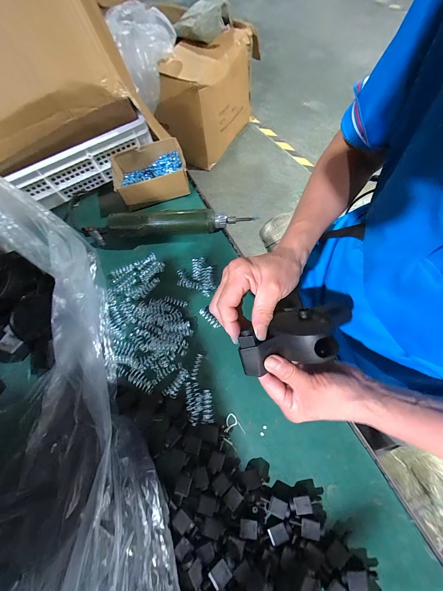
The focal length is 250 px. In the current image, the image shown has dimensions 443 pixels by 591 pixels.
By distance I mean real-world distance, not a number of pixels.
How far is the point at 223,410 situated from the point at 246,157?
136.7 cm

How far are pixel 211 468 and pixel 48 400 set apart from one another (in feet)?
0.73

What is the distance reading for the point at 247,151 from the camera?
1.36 m

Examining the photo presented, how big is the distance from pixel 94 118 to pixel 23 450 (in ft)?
2.40

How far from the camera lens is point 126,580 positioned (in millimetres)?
247

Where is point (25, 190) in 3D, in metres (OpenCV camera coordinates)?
(-0.544, -0.293, 0.683)

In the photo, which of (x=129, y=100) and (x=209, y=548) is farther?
(x=129, y=100)

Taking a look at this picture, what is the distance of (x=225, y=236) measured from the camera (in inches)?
17.19

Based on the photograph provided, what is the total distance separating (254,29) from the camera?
99.8cm

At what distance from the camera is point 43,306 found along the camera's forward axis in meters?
0.36

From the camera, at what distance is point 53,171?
0.69 metres

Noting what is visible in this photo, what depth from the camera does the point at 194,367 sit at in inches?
13.98

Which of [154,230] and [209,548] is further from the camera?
[154,230]

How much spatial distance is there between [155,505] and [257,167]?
1431 millimetres

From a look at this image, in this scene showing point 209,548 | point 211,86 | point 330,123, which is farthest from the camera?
point 330,123

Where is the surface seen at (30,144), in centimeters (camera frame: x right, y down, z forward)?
(-46.7, -36.7, 60.0)

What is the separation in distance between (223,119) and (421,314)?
1.27 metres

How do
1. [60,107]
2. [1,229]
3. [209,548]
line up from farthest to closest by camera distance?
1. [60,107]
2. [1,229]
3. [209,548]

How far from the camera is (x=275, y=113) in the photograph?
1401 millimetres

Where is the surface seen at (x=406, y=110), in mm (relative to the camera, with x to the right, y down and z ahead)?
(167, -167, 222)

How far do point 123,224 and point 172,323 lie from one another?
18.6 cm

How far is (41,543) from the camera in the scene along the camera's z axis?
26.1 centimetres

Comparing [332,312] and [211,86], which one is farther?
[211,86]
